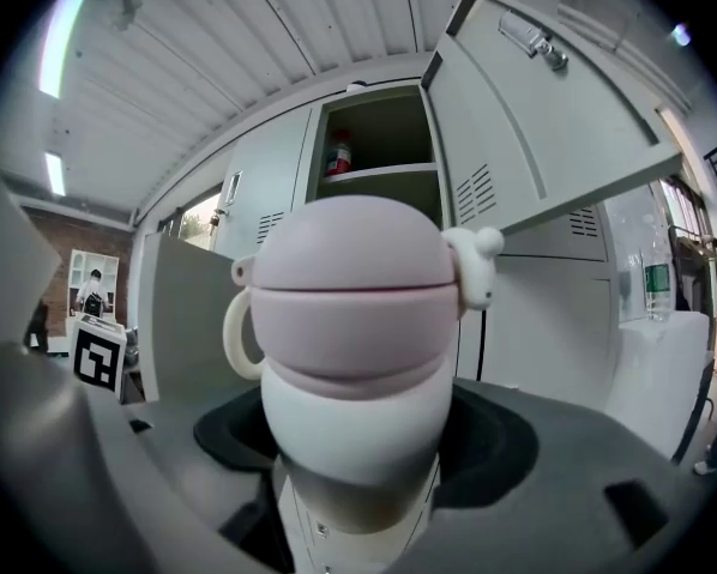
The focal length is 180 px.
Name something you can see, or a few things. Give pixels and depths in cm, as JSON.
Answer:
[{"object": "cup", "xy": [356, 333], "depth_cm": 4.1}]

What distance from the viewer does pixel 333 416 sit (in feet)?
0.144

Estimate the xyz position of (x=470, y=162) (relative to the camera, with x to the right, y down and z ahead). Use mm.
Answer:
(152, -169, 194)

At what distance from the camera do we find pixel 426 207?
443 mm

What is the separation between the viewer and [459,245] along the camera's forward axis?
58mm

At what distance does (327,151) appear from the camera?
43.3 cm

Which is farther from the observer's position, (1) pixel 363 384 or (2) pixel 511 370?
(2) pixel 511 370

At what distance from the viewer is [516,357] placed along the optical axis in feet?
0.625

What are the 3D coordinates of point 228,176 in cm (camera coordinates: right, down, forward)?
(-38.7, -33.0, 42.2)

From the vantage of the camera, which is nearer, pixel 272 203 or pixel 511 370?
pixel 511 370

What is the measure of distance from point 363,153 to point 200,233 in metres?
2.247

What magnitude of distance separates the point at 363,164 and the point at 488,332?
24.53 inches

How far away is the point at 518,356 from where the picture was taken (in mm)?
190

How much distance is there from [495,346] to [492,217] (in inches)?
6.48

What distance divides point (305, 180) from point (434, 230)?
1.198 feet

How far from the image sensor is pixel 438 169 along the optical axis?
10.04 inches

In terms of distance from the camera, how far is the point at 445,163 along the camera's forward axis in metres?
0.249

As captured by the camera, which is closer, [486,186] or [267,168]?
[486,186]
